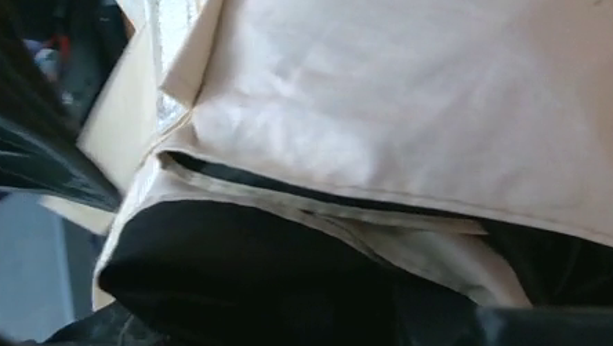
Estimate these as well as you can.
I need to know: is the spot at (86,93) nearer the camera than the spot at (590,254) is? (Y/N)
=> N
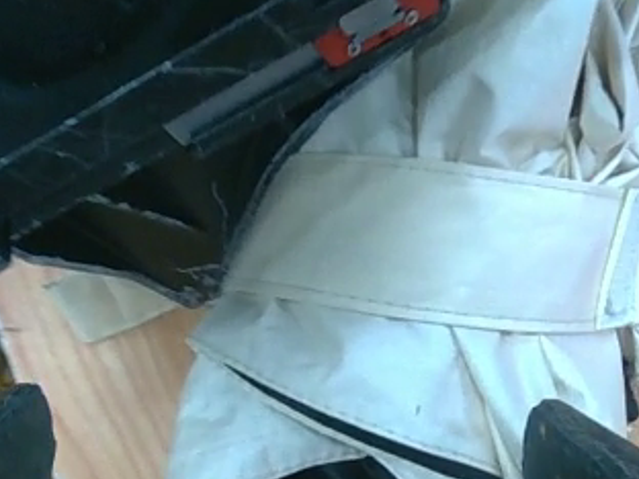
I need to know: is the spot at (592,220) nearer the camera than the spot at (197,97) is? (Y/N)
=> N
